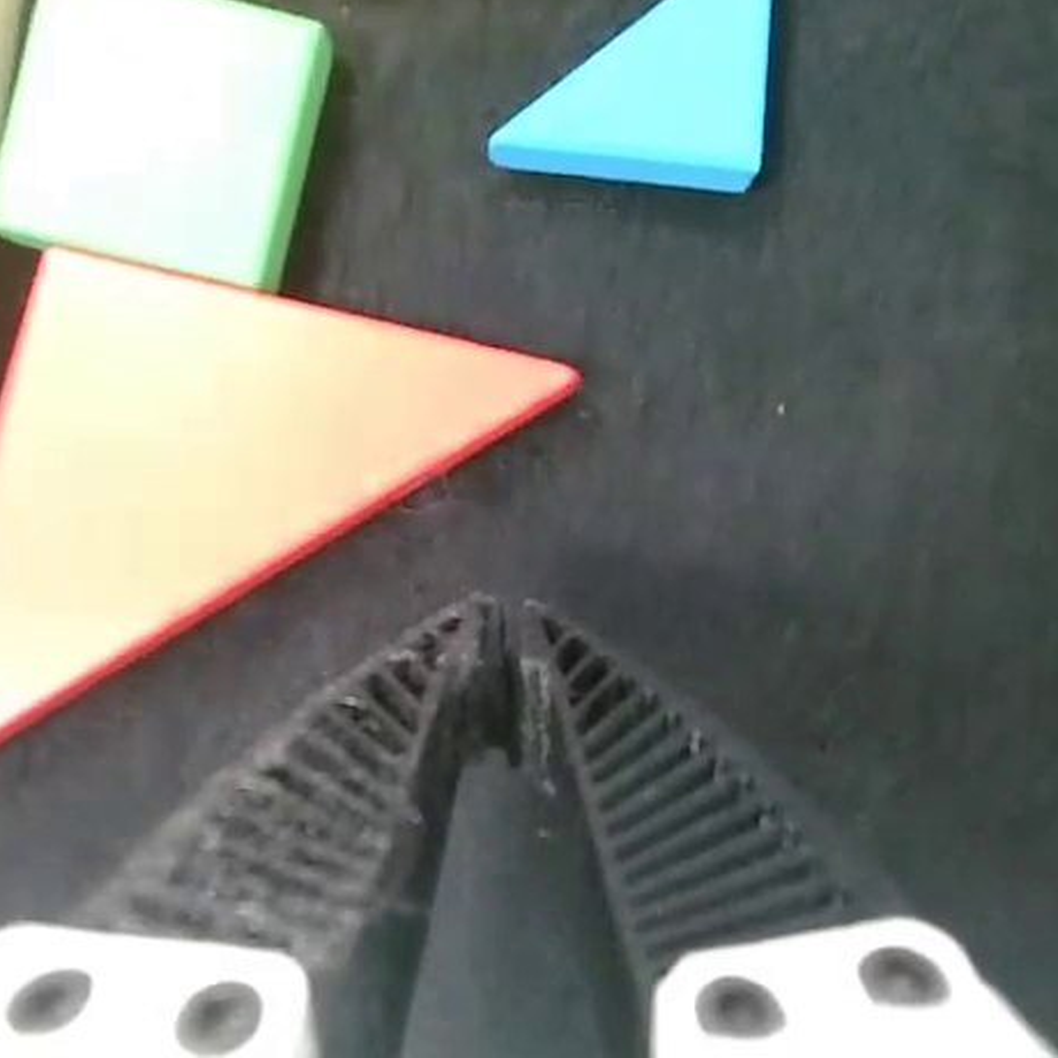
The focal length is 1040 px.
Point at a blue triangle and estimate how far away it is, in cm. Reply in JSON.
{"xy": [663, 109], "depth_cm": 13.0}
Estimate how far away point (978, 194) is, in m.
0.140
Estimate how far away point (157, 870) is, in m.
0.086
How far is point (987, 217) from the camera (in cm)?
14.0
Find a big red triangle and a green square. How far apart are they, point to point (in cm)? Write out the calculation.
Big red triangle: at (198, 431), depth ≈ 12.8 cm
Green square: at (162, 120), depth ≈ 12.9 cm
Difference in the image plane ≈ 3.9 cm
Depth difference = 12.9 - 12.8 = 0.1 cm
Total distance = √(difference in the image plane² + depth difference²) = √(3.9² + 0.1²) = 3.9 cm
